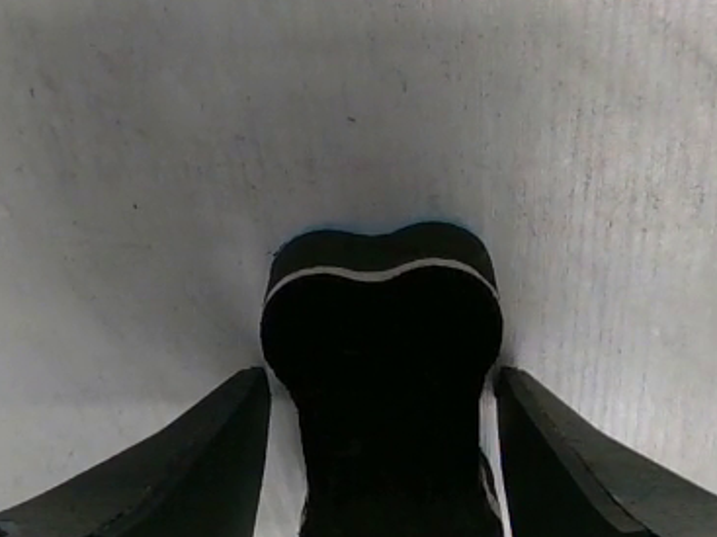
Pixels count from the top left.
Which is more close to camera, pixel (106,315) or pixel (518,450)?
Between pixel (106,315) and pixel (518,450), the one closer to the camera is pixel (518,450).

From the camera's point of view, which is nearer: pixel (26,459) or pixel (649,65)?
Of pixel (26,459) and pixel (649,65), nearest the camera position is pixel (649,65).

Tell me how far it is between pixel (51,309) and pixel (370,487).
The distance from pixel (51,309) to pixel (370,487) is 3 inches.

How far is pixel (518,450) from pixel (26,459)?
The real-world distance between pixel (518,450) and pixel (26,459) is approximately 4 inches.

Depth of pixel (370,487) from the viewer?
Pixel (370,487) lies at roughly 5 inches from the camera.

What's the distance from my viewpoint to pixel (262,401)?
The camera sees pixel (262,401) at a depth of 6 inches.

